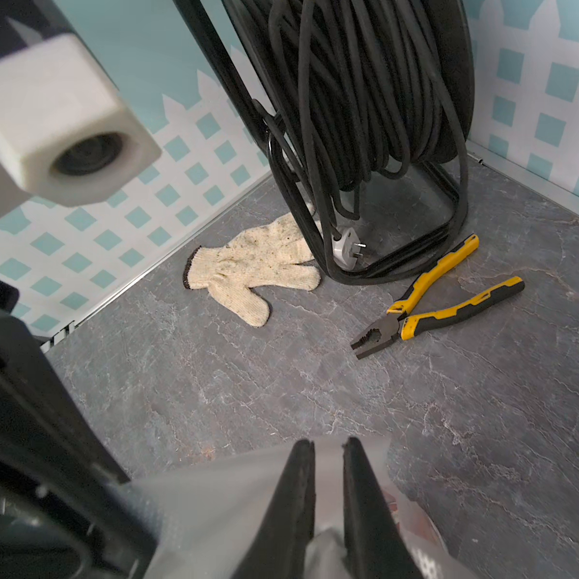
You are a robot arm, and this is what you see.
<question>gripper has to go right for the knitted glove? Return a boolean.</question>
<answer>false</answer>
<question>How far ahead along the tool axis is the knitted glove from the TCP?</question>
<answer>34.9 centimeters</answer>
